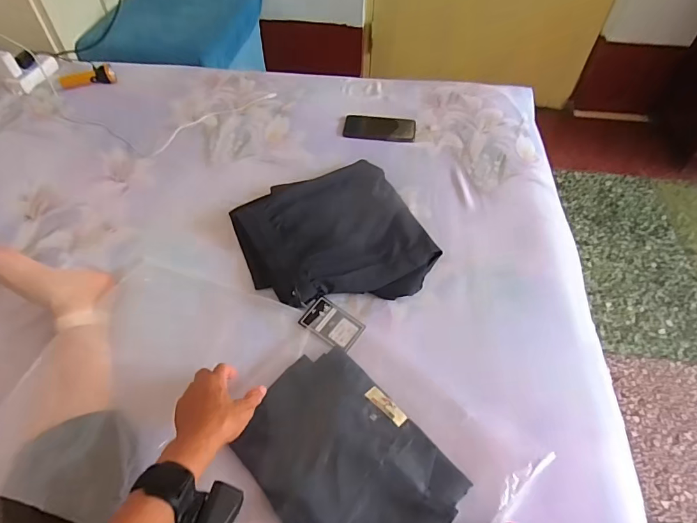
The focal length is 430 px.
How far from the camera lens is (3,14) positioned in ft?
3.580

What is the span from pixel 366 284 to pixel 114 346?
37.2 centimetres

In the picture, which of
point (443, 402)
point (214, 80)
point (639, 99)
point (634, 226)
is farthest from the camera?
point (639, 99)

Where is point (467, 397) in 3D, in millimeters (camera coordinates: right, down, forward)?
(161, 183, 577)

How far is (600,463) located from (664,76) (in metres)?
1.659

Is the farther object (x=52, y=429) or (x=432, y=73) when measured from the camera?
(x=432, y=73)

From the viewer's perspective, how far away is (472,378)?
588 mm

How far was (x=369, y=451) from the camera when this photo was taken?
20.20 inches

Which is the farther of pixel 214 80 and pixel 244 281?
pixel 214 80

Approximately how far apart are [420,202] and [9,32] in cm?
116.1

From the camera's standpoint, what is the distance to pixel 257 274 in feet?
2.255

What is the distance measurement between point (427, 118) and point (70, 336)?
78.3 cm

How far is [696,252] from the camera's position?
133.9 centimetres

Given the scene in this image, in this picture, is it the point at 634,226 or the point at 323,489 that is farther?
the point at 634,226

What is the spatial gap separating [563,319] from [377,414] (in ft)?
1.027

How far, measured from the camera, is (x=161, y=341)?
0.616 m

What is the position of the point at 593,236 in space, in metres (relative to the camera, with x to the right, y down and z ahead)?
(0.788, -0.079, 1.373)

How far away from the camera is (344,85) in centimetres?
102.6

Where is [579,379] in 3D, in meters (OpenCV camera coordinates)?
(0.316, 0.161, 0.585)

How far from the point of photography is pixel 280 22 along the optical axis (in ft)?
5.241

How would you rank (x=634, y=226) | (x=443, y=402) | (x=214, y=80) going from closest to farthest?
(x=443, y=402), (x=214, y=80), (x=634, y=226)

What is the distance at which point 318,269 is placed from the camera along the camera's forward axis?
0.659 m

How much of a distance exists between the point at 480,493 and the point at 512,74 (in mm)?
1650
